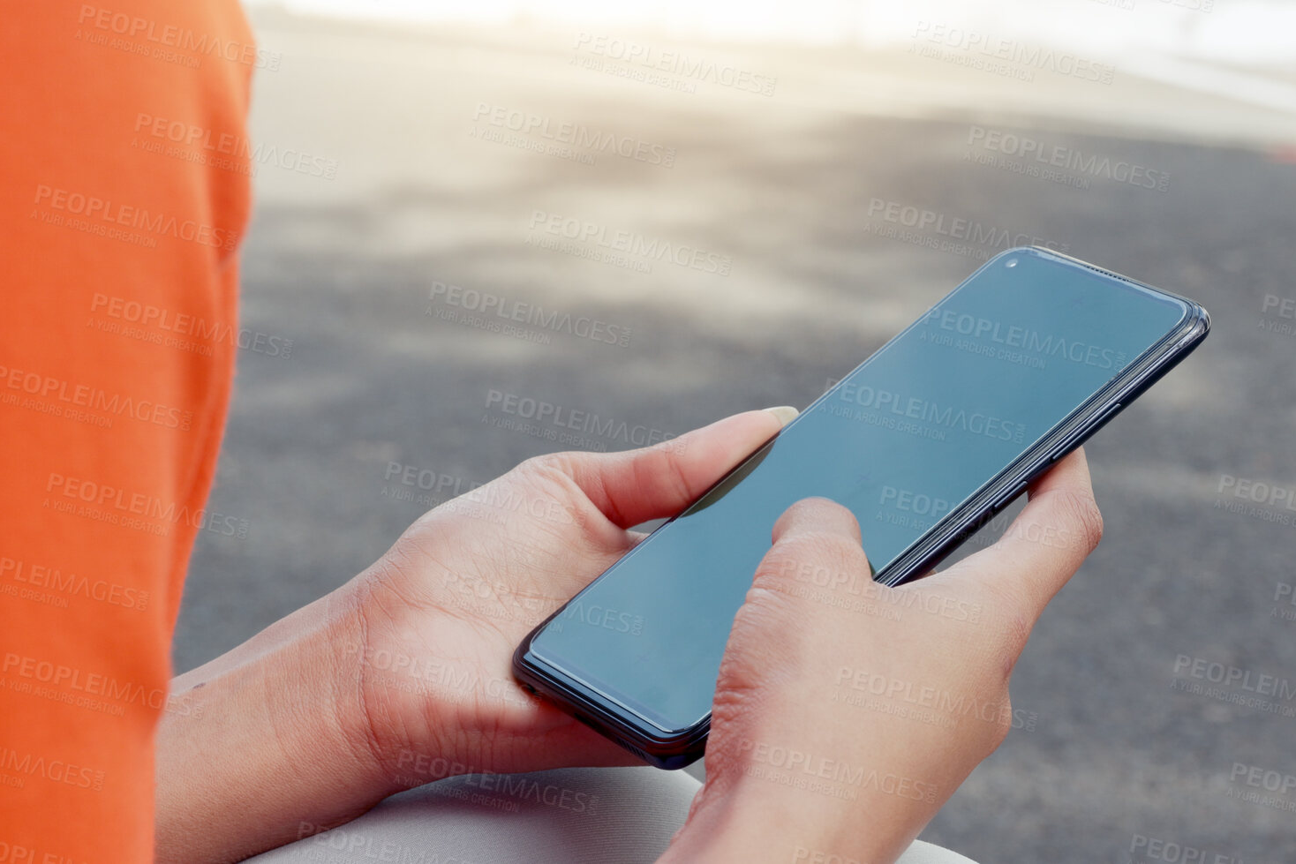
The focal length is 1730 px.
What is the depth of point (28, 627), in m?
0.22
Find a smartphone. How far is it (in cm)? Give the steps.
Pixel: (870, 464)
Edges: (546, 696), (1147, 285)
Size in the image = √((1147 − 546)² + (696 − 285)²) = 728 px
Physical size ≈ 15.8 cm
Depth = focal length × physical size ÷ size in the image = 1730 × 15.8 ÷ 728 = 37.5 cm
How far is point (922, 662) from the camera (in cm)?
30.8
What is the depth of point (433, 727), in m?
0.35
